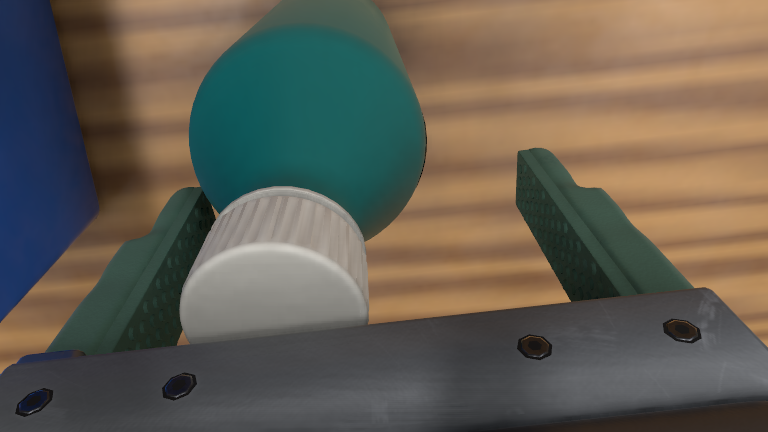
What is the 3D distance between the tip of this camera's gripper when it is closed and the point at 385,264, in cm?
18.3

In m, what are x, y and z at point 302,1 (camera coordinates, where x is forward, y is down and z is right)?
(0.175, -0.075, -0.029)

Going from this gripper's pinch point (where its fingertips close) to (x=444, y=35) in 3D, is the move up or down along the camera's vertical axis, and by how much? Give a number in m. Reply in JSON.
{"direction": "up", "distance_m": 0.091}

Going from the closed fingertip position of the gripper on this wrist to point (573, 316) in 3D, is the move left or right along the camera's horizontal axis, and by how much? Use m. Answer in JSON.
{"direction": "right", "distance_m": 0.035}

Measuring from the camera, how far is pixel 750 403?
0.06 metres

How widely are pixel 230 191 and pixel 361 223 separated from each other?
0.03 meters

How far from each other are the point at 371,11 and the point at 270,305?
16.1 centimetres

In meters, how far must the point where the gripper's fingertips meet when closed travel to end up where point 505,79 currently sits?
0.16

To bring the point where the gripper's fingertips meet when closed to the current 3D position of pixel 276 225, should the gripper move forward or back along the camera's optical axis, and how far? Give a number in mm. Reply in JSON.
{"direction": "back", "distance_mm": 87}

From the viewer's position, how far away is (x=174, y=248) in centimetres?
13.1

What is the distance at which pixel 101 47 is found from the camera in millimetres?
264

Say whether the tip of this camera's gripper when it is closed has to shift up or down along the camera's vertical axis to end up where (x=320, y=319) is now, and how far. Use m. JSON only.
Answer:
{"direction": "down", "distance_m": 0.023}

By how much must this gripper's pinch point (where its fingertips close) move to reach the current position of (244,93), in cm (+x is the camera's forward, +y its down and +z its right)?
(-4.7, -2.2, -2.6)

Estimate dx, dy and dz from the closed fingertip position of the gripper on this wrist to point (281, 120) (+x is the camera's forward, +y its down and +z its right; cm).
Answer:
(-5.5, -1.4, -1.6)

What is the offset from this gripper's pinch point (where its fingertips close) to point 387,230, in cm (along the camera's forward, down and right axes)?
(16.5, 1.6, 0.9)

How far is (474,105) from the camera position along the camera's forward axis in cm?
29.1

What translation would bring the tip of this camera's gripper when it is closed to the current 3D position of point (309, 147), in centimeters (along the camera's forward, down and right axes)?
(-5.8, -0.8, -0.9)

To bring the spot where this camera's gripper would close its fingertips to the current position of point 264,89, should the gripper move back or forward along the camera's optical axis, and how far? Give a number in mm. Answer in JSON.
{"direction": "back", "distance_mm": 49}

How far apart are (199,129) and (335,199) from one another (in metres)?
0.05

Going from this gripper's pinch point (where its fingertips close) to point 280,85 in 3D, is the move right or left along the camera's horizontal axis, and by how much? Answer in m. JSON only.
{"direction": "left", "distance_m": 0.017}
